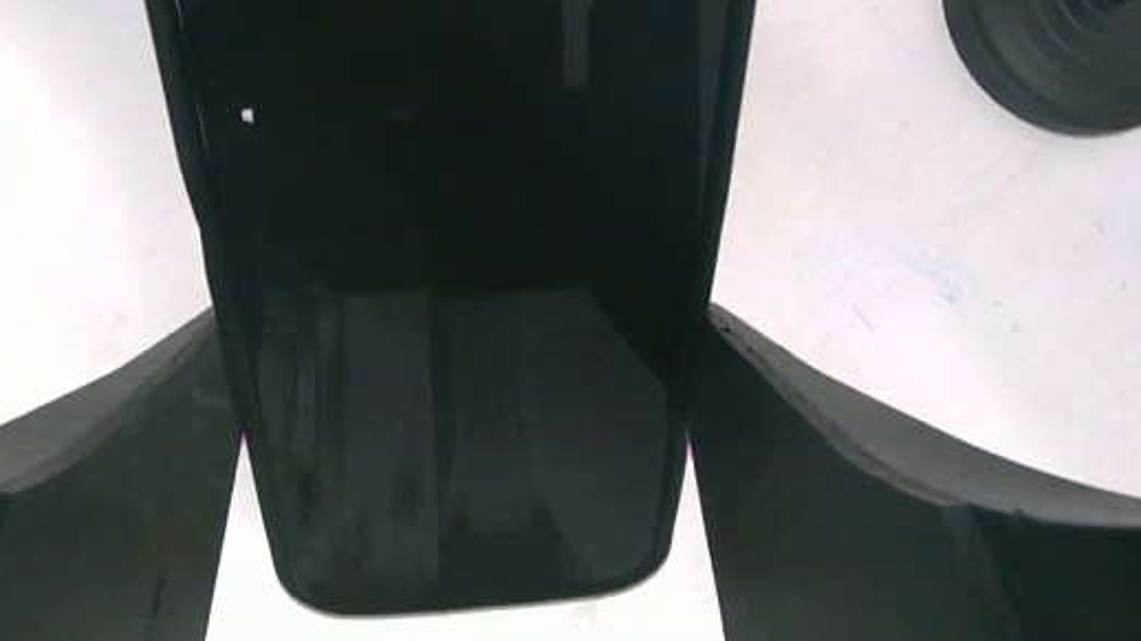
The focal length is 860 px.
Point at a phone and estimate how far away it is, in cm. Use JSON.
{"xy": [452, 27], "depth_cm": 10.8}
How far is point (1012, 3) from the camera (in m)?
0.334
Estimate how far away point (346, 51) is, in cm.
10.8
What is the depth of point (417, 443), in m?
0.142
